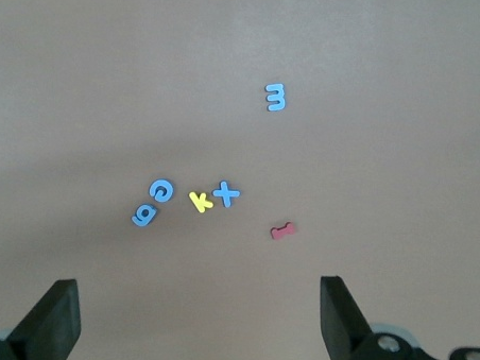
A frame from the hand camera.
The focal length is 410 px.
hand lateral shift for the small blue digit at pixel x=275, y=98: right 8 centimetres
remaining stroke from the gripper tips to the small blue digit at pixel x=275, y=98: 42 centimetres
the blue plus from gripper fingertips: 42 centimetres
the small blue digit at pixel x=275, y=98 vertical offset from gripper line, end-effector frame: up 6 centimetres
